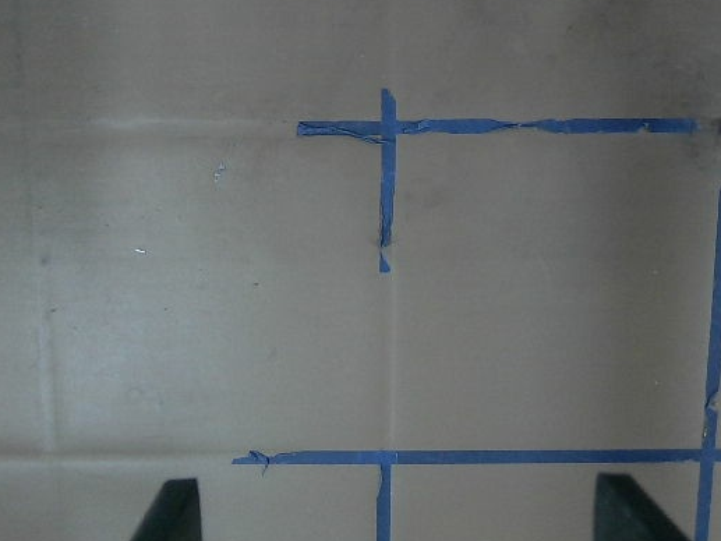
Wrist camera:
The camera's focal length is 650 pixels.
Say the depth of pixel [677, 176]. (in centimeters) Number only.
46
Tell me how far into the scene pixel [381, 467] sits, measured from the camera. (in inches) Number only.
19
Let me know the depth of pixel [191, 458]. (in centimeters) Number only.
48
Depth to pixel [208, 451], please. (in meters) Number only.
0.48
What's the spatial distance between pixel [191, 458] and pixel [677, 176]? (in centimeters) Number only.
40
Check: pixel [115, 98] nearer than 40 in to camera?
yes
